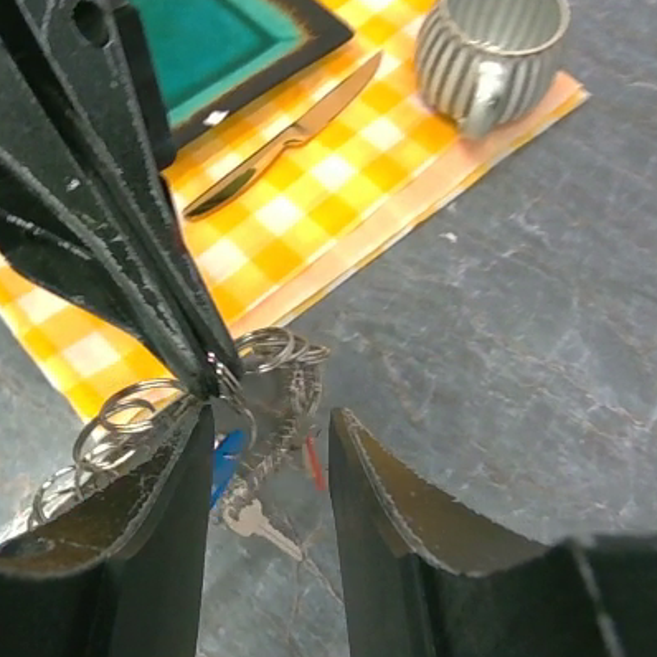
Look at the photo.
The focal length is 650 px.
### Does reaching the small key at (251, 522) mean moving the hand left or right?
Left.

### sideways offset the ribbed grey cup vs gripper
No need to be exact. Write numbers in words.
Right one hundred fifty-nine millimetres.

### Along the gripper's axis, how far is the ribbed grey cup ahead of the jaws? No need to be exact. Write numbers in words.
Three hundred eighty-seven millimetres.

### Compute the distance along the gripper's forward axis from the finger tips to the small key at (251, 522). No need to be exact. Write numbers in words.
Seventy-two millimetres.

